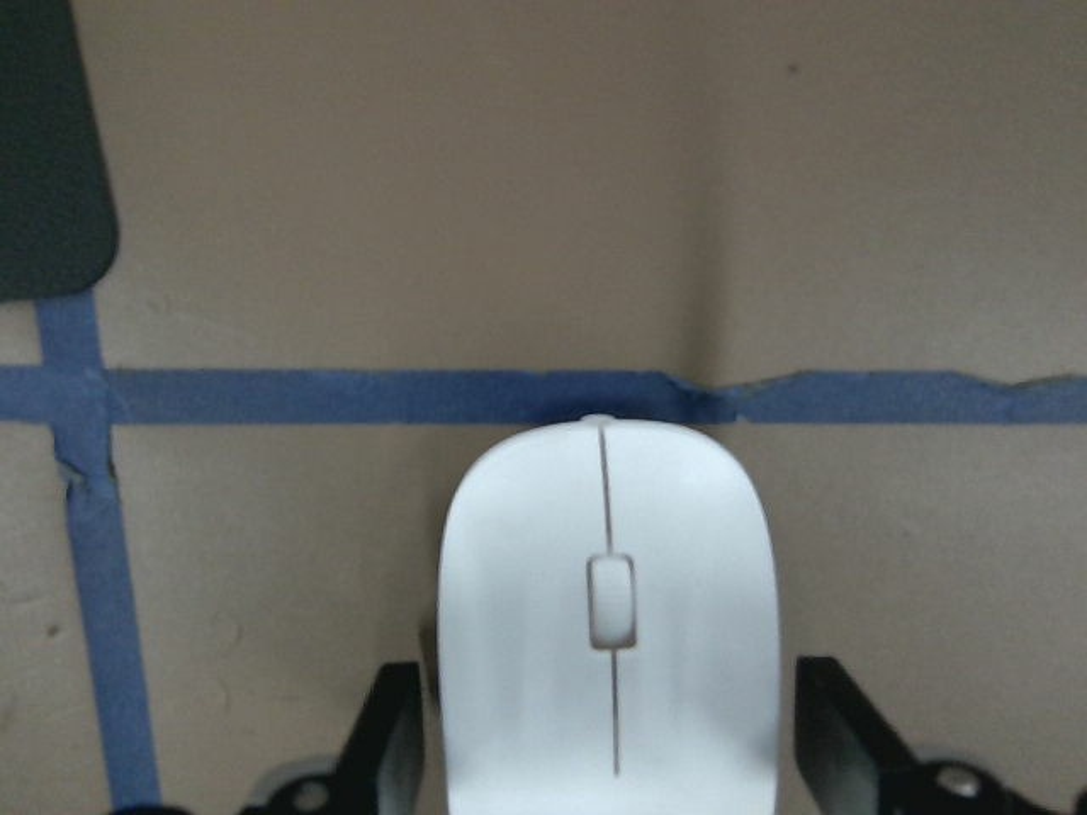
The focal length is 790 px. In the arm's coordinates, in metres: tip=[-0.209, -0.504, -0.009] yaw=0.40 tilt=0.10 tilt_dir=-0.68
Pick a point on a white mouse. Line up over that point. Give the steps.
White mouse: pixel (608, 663)
Where the gripper would land: (605, 691)
Error right in the picture ≈ -0.002 m
Error up in the picture ≈ 0.021 m
Picture right, in the arm's axes = (cos(yaw), sin(yaw)) = (cos(0.40), sin(0.40)) = (0.921, 0.389)
Picture up, in the arm's axes = (-sin(yaw), cos(yaw)) = (-0.389, 0.921)
Move = error right × picture right + error up × picture up = -0.002 × (0.921, 0.389) + 0.021 × (-0.389, 0.921) = (-0.010, 0.019) m
New position = tip + move = (-0.209, -0.504) + (-0.010, 0.019) = (-0.219, -0.485) m
Length of the move = √((-0.010)² + 0.019²) = 0.021 m
Already lined up (within 0.02 m)? 0.021 ≥ 0.02, so no
